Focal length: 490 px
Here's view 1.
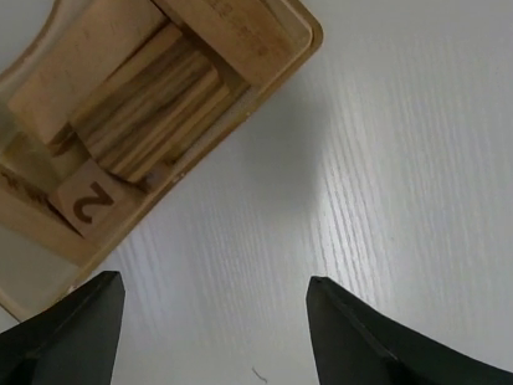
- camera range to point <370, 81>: 0.224 metres
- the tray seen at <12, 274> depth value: 0.193 metres
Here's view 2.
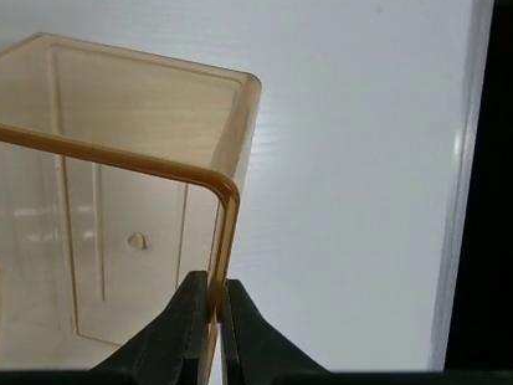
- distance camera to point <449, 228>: 0.372 metres
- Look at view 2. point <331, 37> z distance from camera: 0.309 metres
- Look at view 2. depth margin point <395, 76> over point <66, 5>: 0.081 metres
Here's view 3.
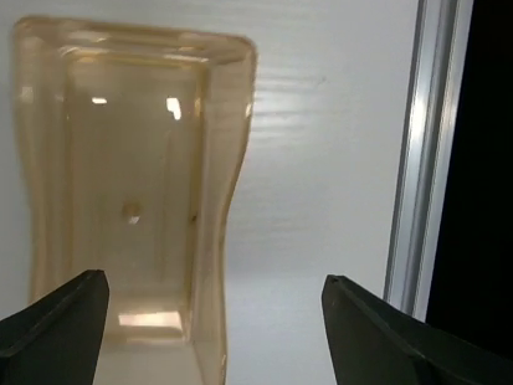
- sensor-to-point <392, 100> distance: 0.251 metres
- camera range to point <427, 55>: 0.250 metres
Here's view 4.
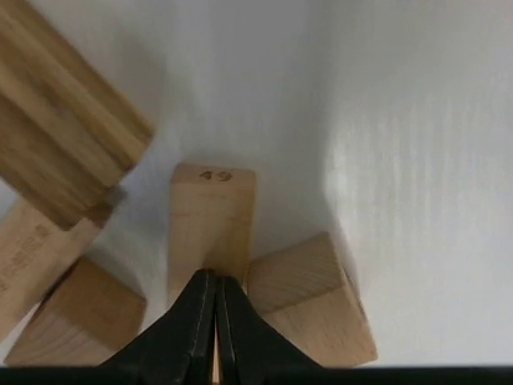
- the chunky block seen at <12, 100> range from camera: 0.111 metres
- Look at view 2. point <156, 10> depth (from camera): 0.267 metres
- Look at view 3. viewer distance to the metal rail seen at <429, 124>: 0.260 metres
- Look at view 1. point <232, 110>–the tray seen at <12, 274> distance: 0.113 metres
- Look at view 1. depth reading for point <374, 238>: 0.240 metres
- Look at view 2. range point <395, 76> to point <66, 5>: 0.206 metres
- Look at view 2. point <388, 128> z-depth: 0.336 metres
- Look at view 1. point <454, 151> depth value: 0.230 metres
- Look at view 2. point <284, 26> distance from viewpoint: 0.296 metres
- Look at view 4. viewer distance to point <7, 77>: 0.109 metres
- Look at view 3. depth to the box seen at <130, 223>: 0.233 metres
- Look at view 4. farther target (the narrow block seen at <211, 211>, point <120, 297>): point <120, 297>
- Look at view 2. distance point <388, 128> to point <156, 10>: 0.168 metres
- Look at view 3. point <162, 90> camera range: 0.221 metres
